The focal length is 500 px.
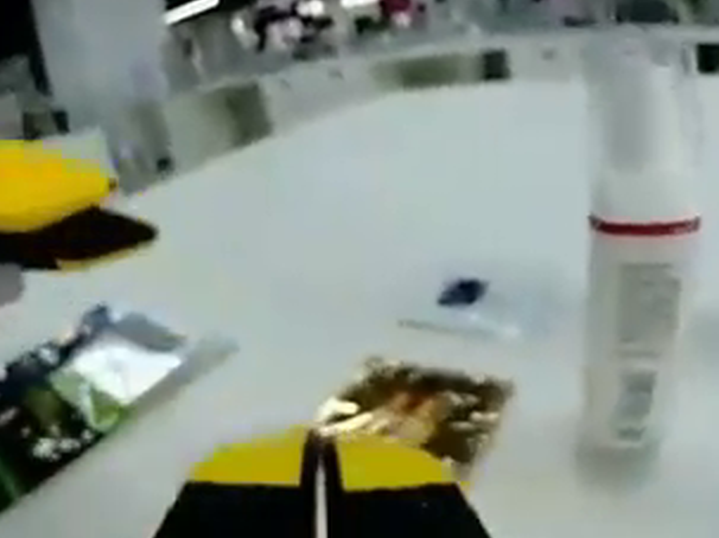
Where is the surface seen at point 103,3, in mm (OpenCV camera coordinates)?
(-2144, -2200, 3404)

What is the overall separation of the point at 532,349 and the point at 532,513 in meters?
0.086

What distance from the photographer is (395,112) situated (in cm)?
81.1

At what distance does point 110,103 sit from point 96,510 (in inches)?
168.47

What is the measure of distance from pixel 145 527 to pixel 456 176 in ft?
1.238

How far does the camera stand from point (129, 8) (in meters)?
3.538

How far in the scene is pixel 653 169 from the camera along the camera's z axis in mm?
99

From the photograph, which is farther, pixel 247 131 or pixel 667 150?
pixel 247 131

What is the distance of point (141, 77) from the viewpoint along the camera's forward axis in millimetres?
3748

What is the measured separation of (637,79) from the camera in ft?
0.314

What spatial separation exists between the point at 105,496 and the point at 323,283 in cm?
17.8

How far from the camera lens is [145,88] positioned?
3.791 m

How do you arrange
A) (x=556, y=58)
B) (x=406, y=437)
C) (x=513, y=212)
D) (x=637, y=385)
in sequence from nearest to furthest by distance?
1. (x=637, y=385)
2. (x=406, y=437)
3. (x=513, y=212)
4. (x=556, y=58)

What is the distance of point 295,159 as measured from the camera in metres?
0.616

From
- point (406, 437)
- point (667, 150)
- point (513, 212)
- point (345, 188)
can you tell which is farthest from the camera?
point (345, 188)

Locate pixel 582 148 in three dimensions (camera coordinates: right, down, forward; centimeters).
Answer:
(22.3, -11.4, 45.6)

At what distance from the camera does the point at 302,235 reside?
0.378 m

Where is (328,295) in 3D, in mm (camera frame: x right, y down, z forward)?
(-17, 15, 287)

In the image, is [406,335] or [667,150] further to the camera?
[406,335]

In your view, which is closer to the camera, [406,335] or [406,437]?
[406,437]

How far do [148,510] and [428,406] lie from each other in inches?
4.39

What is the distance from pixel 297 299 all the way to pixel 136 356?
9.7cm

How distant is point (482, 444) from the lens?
0.544 feet
